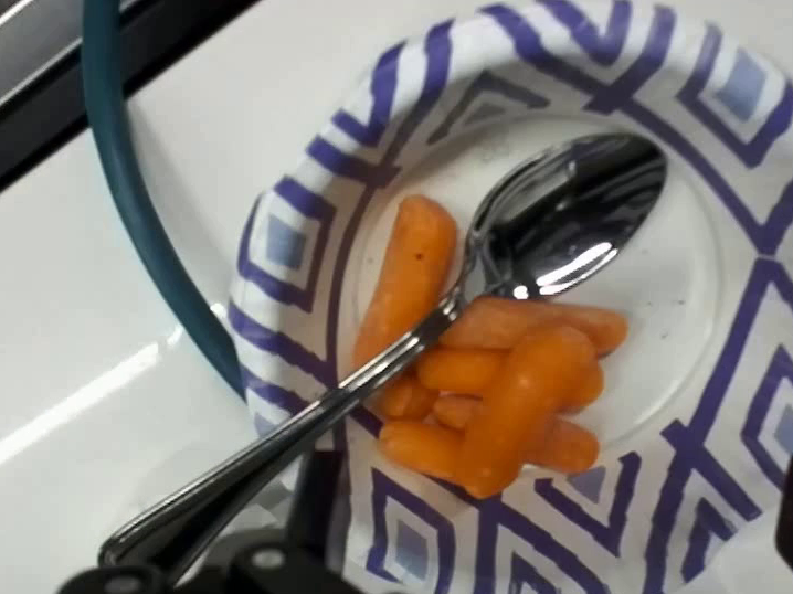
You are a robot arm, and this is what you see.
the carrot near (552, 354) grasp width (mm): 19
real length of the carrot near (552, 354) (mm): 49
lens-to-purple-and-white patterned paper bowl distance (mm): 209
